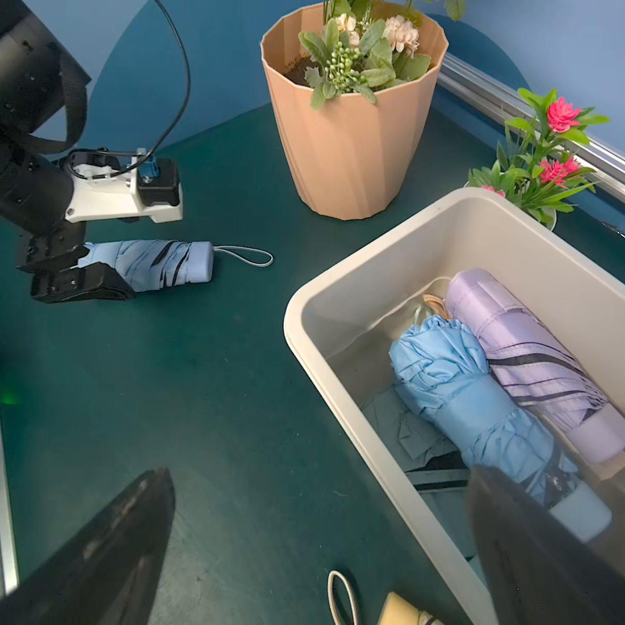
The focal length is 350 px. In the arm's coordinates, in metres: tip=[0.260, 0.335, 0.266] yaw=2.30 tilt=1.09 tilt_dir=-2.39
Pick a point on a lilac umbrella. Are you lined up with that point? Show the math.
Lilac umbrella: pixel (529, 357)
Going straight down, the gripper lands at: (324, 549)
Gap right in the image ≈ 0.155 m
Gap up in the image ≈ 0.109 m
Image right, in the arm's axes = (cos(yaw), sin(yaw)) = (cos(2.30), sin(2.30)) = (-0.666, 0.746)
Image up, in the arm's axes = (-sin(yaw), cos(yaw)) = (-0.746, -0.666)
Move = gap right × image right + gap up × image up = 0.155 × (-0.666, 0.746) + 0.109 × (-0.746, -0.666) = (-0.185, 0.043) m
Goal = tip + move = (0.260, 0.335) + (-0.185, 0.043) = (0.075, 0.378) m
Length of the move = √((-0.185)² + 0.043²) = 0.190 m
Lined up (within 0.02 m)? 0.190 ≥ 0.02, so no
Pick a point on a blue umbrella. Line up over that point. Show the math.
Blue umbrella: pixel (459, 400)
Going straight down, the gripper lands at: (324, 549)
Gap right in the image ≈ 0.106 m
Gap up in the image ≈ 0.087 m
Image right, in the arm's axes = (cos(yaw), sin(yaw)) = (cos(2.30), sin(2.30)) = (-0.666, 0.746)
Image up, in the arm's axes = (-sin(yaw), cos(yaw)) = (-0.746, -0.666)
Move = gap right × image right + gap up × image up = 0.106 × (-0.666, 0.746) + 0.087 × (-0.746, -0.666) = (-0.135, 0.021) m
Goal = tip + move = (0.260, 0.335) + (-0.135, 0.021) = (0.125, 0.356) m
Length of the move = √((-0.135)² + 0.021²) = 0.137 m
Already lined up (within 0.02 m)? 0.137 ≥ 0.02, so no
